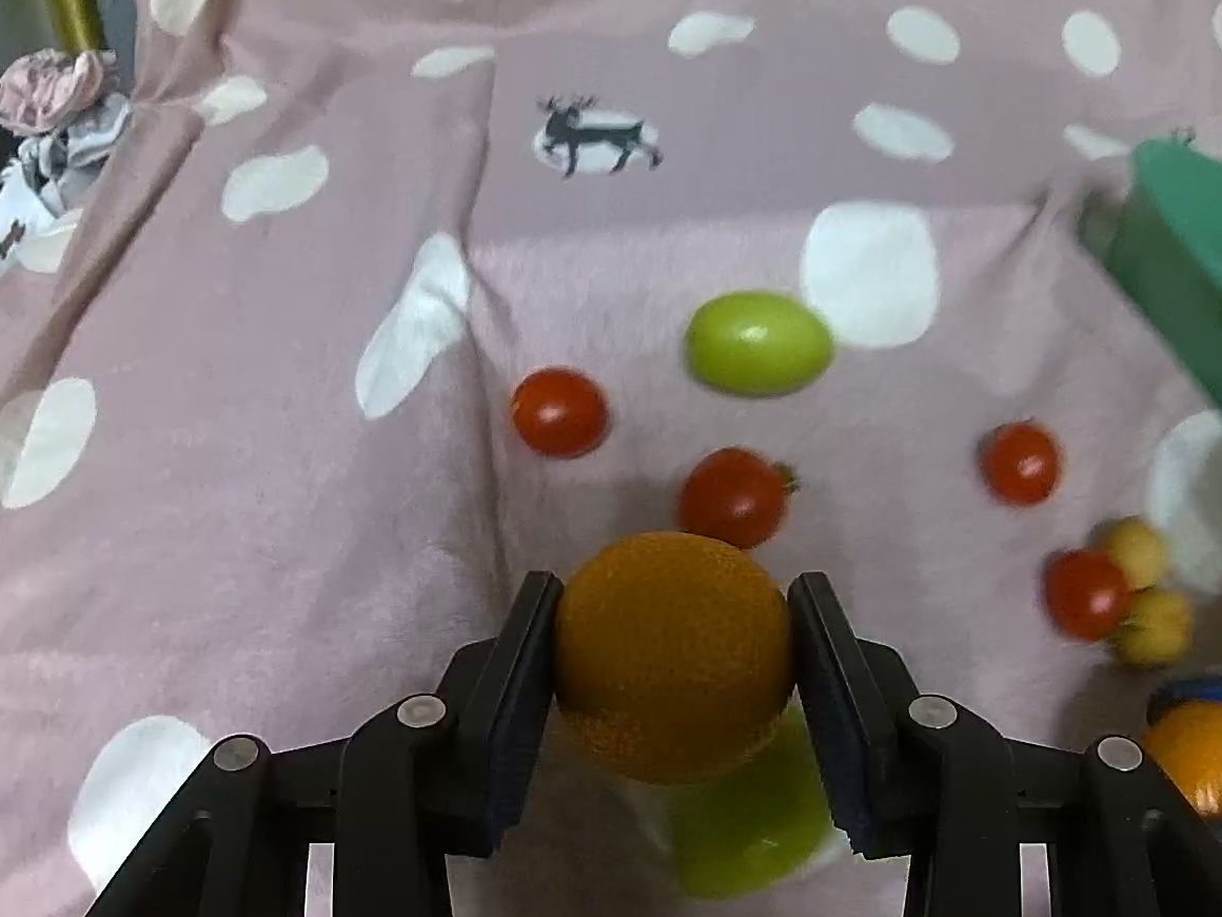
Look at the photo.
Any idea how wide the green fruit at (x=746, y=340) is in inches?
1.4 inches.
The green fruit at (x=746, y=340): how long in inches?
2.0 inches.
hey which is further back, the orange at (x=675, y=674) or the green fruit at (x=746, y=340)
The green fruit.
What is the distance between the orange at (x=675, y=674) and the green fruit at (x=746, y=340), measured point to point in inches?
5.3 inches.
